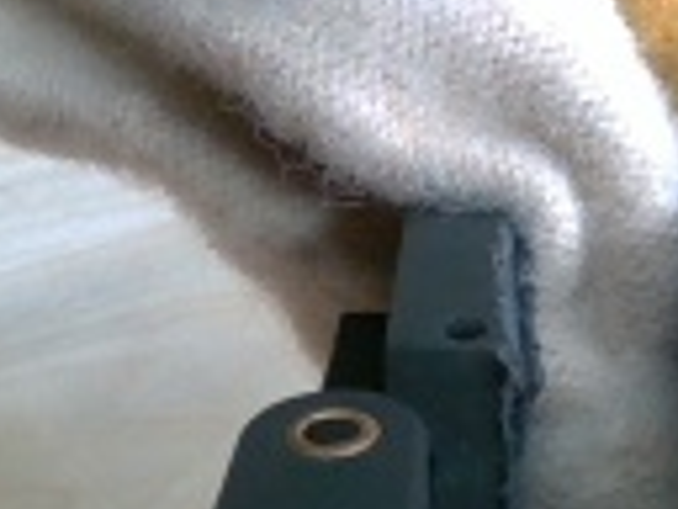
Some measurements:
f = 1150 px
1. How far off is point (426,379) from whoever took this picture?
7.5 centimetres.
2. Give me the difference in range between point (71,336) and point (209,60), the first being farther.
Point (71,336) is 18.9 centimetres farther back.
3. Work out how far point (87,405) is from the camera's viewpoint.
27.5 centimetres, roughly.
4. the camera and point (97,198) more than 60 centimetres apart? Write 1 for yes and 0 for no.
0
